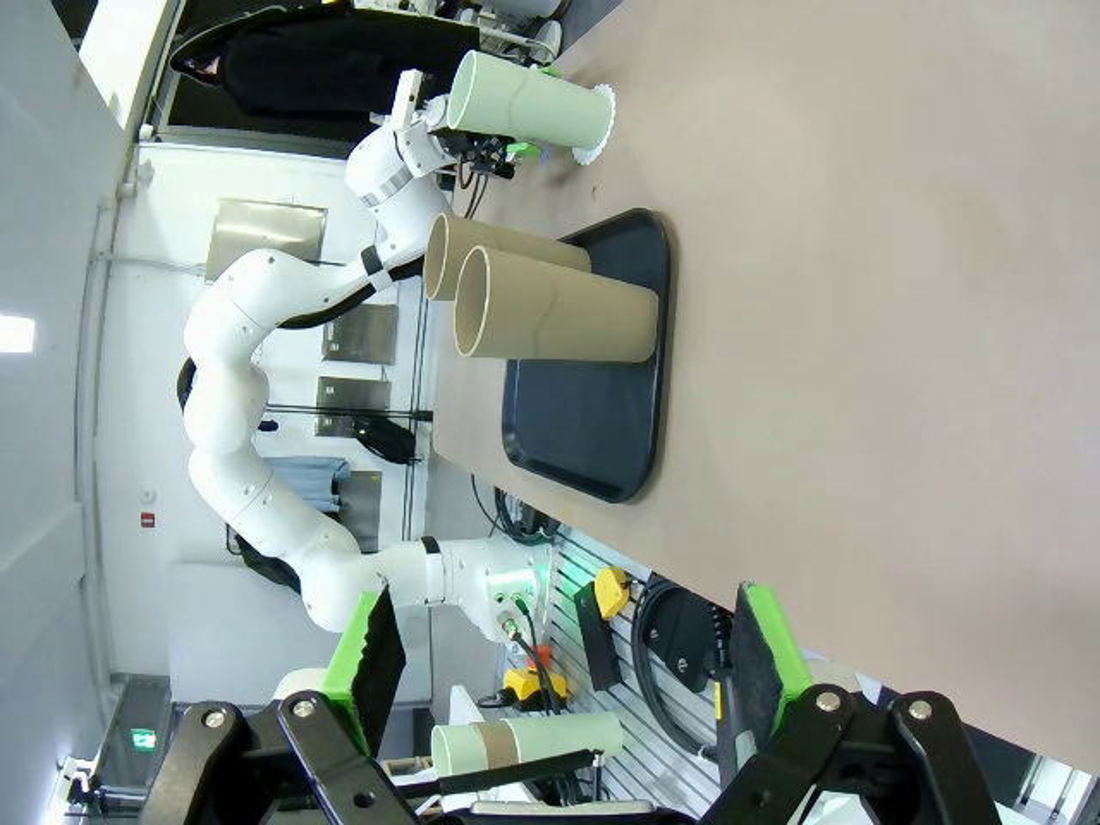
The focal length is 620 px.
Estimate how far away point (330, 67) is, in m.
1.955
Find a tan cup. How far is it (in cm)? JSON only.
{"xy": [521, 308], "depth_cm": 44.4}
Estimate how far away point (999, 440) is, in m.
0.247
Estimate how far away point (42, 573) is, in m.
2.583
